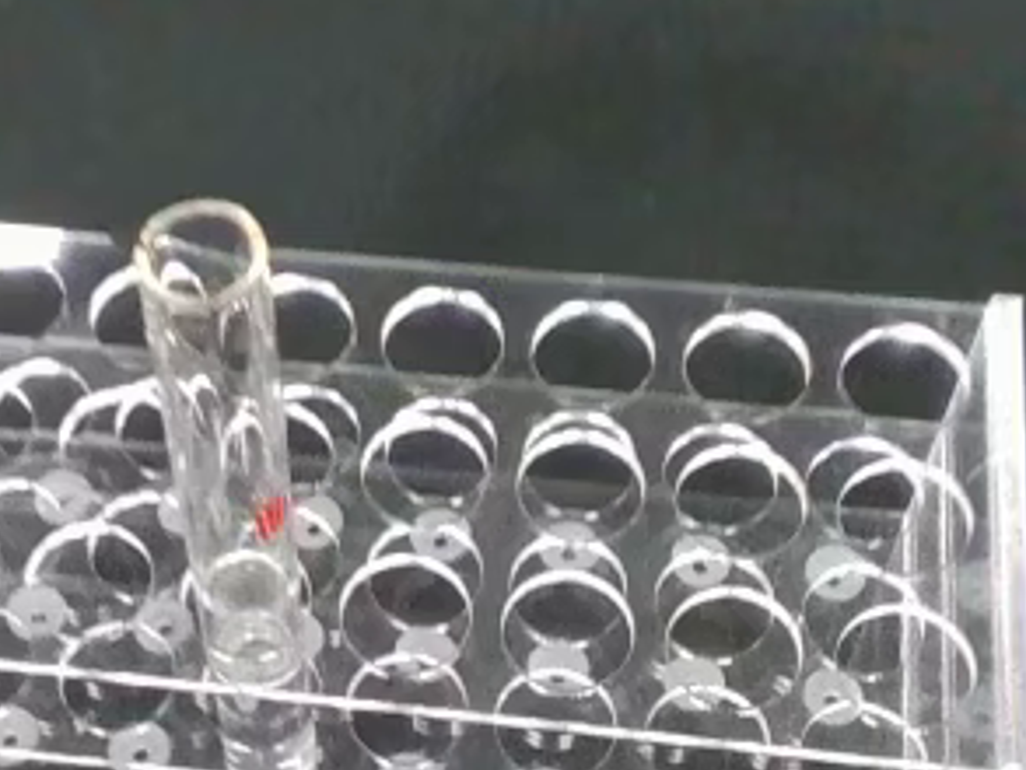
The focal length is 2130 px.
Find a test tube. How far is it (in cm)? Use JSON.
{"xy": [201, 250], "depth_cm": 25.7}
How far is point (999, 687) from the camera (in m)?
0.30
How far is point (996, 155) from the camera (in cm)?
44.3
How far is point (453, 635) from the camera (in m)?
0.36
